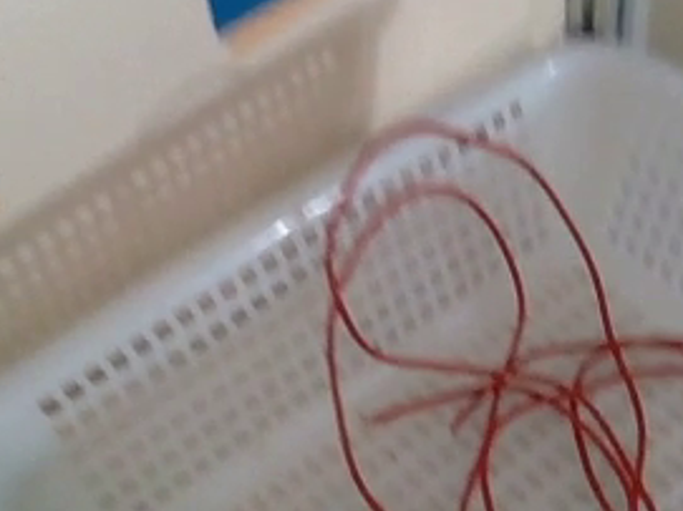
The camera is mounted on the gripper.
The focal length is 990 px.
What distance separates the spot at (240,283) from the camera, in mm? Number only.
408

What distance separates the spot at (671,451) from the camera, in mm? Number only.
428

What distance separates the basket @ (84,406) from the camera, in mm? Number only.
385

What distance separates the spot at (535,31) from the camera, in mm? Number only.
644

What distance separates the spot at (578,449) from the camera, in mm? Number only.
427

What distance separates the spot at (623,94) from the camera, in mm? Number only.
446

